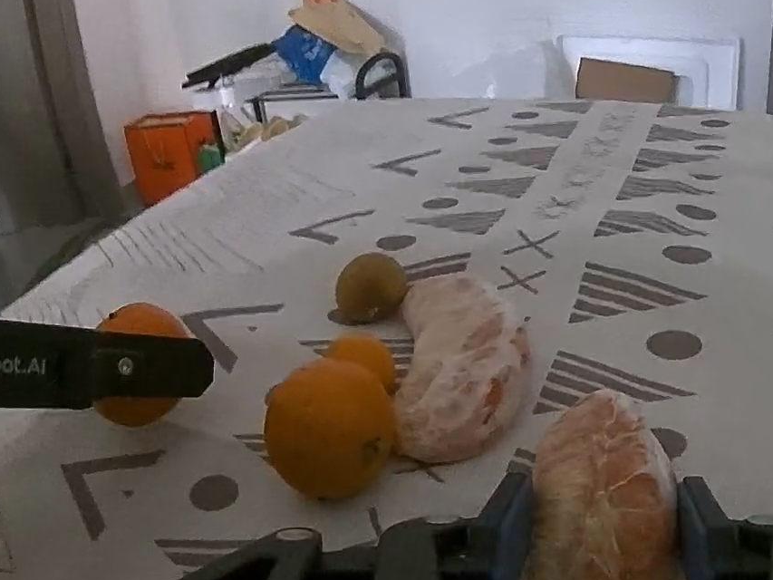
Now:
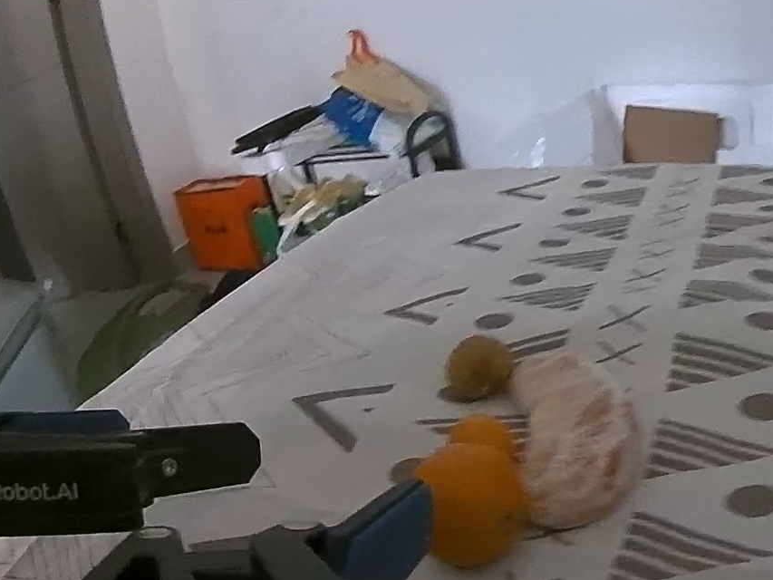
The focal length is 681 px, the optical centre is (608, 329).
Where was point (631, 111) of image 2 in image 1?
[585, 63]
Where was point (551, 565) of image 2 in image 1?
[418, 503]
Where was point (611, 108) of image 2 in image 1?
[565, 59]
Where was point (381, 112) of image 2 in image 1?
[334, 51]
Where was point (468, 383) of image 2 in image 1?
[356, 304]
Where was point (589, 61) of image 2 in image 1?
[547, 10]
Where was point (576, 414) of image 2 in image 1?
[463, 337]
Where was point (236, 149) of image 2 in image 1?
[188, 83]
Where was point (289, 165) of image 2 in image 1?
[239, 102]
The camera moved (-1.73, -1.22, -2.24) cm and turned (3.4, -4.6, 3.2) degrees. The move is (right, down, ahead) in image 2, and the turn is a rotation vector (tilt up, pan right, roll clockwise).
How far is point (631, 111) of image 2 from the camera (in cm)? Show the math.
Match in image 1: (585, 63)
Lens distortion: too large to triangulate
Depth ≈ 164.5 cm
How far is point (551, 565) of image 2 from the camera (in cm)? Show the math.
Match in image 1: (418, 503)
Lens distortion: too large to triangulate
Depth ≈ 20.1 cm
